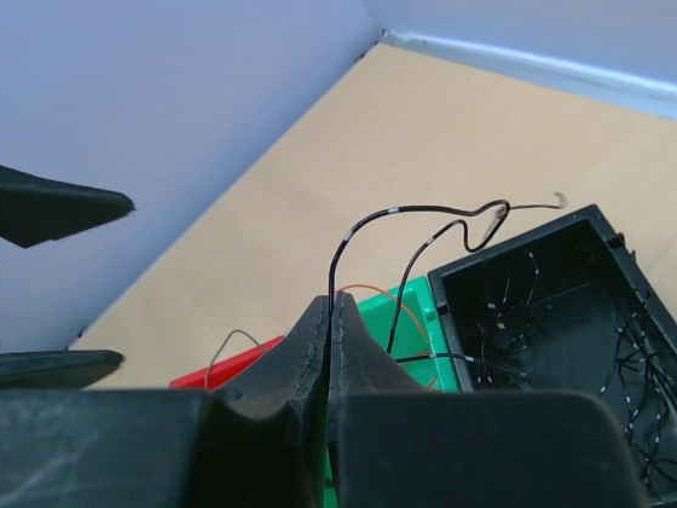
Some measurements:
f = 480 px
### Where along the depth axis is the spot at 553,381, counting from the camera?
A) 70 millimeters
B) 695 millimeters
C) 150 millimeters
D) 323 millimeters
D

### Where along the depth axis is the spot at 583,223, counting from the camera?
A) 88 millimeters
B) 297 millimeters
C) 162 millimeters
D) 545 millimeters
B

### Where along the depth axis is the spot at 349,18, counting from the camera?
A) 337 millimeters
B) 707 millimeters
B

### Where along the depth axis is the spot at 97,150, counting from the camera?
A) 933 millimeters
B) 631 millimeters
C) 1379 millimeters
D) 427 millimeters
B

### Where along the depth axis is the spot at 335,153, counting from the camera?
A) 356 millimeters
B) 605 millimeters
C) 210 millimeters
B

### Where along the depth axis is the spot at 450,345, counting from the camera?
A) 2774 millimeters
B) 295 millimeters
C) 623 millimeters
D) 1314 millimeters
B

